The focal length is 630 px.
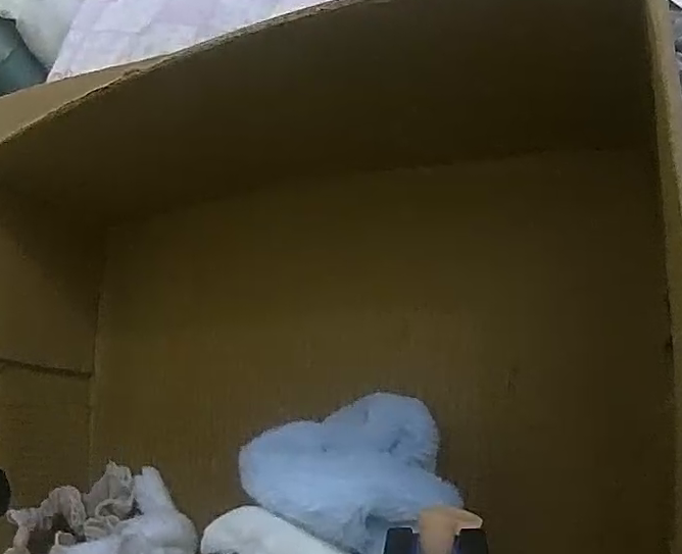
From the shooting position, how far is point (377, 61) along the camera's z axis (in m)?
0.18

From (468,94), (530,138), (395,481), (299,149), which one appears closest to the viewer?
(395,481)

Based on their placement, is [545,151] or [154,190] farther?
[154,190]

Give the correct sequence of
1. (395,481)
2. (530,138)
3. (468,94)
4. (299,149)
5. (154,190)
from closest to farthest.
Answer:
(395,481) < (468,94) < (530,138) < (299,149) < (154,190)

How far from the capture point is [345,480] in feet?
0.57

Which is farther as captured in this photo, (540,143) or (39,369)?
(39,369)

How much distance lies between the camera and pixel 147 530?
0.24 metres

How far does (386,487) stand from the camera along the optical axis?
170 millimetres

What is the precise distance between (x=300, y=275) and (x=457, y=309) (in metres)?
0.07

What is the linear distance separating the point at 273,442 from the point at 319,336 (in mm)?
62

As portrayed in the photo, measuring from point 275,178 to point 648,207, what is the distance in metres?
0.15

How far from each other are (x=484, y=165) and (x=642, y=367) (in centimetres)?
9.8

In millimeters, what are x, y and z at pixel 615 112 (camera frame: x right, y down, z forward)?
(88, -58, 190)

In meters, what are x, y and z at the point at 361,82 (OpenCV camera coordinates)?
(0.005, -0.062, 0.193)

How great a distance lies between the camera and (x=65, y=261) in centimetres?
30.5

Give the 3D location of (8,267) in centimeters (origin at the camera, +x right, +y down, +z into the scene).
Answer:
(-15.9, -1.1, 27.2)

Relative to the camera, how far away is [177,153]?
0.25m

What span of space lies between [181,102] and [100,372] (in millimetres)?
165

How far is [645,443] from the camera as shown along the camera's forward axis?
0.18 m

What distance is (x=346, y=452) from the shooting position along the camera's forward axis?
0.19m

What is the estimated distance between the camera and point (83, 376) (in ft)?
1.01

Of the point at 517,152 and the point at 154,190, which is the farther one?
the point at 154,190

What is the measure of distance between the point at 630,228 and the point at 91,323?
26.3cm
